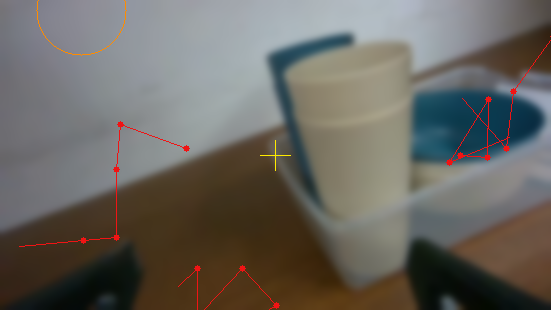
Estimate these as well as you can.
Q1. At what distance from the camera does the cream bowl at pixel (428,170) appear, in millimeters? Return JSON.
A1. {"value_mm": 267}

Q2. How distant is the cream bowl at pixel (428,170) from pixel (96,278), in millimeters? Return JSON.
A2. {"value_mm": 274}

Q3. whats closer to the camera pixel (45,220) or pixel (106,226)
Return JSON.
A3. {"value": "pixel (106,226)"}

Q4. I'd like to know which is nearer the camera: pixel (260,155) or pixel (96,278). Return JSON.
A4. {"value": "pixel (96,278)"}

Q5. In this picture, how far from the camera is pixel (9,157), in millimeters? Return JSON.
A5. {"value_mm": 510}

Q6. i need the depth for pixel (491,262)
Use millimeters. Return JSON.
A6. {"value_mm": 258}

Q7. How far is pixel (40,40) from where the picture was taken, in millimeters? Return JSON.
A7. {"value_mm": 465}

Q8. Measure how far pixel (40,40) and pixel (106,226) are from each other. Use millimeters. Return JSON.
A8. {"value_mm": 333}

